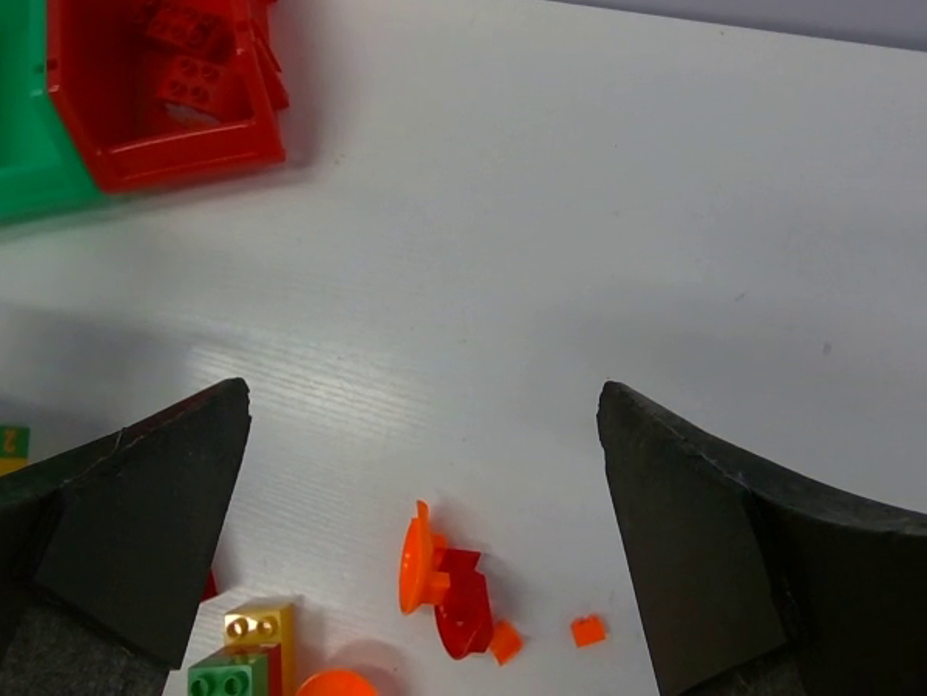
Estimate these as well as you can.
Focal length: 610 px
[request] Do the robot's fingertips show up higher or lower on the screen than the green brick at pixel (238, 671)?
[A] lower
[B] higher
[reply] [B] higher
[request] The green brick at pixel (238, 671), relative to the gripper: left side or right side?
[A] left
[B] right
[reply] [A] left
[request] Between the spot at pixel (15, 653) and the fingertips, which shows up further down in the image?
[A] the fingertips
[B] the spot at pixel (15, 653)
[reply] [B] the spot at pixel (15, 653)
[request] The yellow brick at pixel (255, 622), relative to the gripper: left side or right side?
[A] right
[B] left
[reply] [B] left
